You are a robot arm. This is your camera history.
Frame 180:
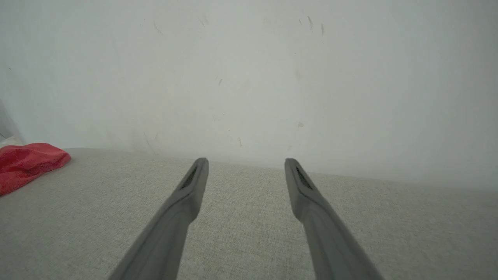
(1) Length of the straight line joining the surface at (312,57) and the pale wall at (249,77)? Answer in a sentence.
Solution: It's about 111 mm.
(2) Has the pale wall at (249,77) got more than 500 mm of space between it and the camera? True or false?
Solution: False
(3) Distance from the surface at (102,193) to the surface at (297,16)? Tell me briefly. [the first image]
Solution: About 380 mm apart.
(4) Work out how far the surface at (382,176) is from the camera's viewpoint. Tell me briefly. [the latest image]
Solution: Roughly 343 mm.
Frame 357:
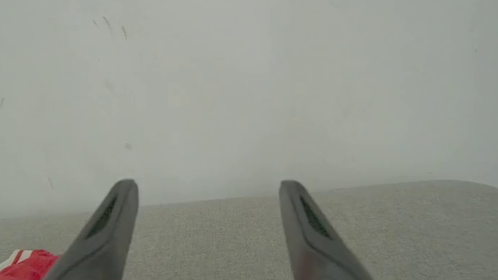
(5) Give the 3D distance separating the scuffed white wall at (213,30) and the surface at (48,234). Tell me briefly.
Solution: Estimated: 302 mm.
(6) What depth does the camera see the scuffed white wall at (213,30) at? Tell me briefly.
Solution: Looks like 433 mm.
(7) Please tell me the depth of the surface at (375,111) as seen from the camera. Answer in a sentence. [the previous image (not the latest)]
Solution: I'd estimate 301 mm.
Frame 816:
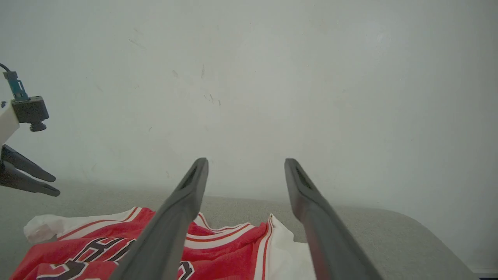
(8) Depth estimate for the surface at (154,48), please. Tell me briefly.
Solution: Roughly 406 mm.
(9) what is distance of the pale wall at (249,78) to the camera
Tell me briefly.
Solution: Estimated at 411 mm.
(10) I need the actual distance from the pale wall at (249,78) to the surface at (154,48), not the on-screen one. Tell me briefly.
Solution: About 212 mm, straight-line.
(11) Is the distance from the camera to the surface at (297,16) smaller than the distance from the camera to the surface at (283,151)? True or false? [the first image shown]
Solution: True
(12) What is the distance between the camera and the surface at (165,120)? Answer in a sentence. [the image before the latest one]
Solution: I'd say 476 mm.
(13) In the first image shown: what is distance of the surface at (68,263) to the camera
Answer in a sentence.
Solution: It's roughly 163 mm from the lens.
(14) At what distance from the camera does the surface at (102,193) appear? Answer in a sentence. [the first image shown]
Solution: It's 266 mm away.
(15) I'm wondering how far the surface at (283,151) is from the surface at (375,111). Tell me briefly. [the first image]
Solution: 173 mm or so.
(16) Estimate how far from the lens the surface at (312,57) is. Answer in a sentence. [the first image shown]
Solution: That's 299 mm.
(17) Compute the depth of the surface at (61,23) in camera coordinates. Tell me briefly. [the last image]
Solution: About 404 mm from the camera.
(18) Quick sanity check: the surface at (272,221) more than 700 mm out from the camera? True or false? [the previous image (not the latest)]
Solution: False
